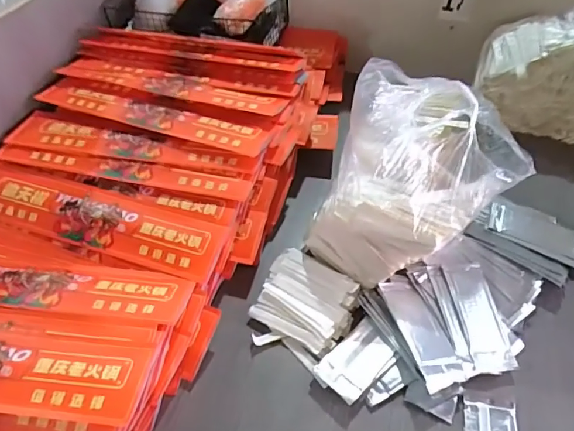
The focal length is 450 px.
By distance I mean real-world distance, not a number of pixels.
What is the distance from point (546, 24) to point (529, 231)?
323 mm

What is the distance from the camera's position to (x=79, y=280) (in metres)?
0.482

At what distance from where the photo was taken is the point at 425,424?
0.431m

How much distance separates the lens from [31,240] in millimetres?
534

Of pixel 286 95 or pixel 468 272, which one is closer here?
pixel 468 272

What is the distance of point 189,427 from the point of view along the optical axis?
43.3 centimetres

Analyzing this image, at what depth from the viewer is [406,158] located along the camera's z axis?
449mm

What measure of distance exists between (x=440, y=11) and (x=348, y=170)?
422 mm

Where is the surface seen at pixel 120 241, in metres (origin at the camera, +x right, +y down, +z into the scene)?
(-0.190, 0.030, 0.518)

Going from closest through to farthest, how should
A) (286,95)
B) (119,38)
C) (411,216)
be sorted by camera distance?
(411,216)
(286,95)
(119,38)

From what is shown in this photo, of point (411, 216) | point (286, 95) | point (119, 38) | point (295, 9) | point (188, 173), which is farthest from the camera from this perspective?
point (295, 9)

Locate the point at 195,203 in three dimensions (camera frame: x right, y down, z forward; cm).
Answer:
(-10.8, -1.4, 53.3)

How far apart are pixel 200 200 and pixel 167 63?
25.5 cm

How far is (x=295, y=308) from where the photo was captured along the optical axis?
496mm

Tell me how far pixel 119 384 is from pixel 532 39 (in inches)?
27.44

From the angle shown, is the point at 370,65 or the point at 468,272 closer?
the point at 370,65

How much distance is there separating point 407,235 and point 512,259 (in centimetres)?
16.8

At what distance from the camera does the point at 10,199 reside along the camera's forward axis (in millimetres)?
564

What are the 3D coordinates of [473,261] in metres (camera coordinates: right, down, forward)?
(0.217, 0.054, 0.523)

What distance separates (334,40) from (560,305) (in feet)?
1.769

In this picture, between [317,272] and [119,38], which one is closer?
[317,272]

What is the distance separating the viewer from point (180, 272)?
0.495m

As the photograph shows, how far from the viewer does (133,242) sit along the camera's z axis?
514 millimetres
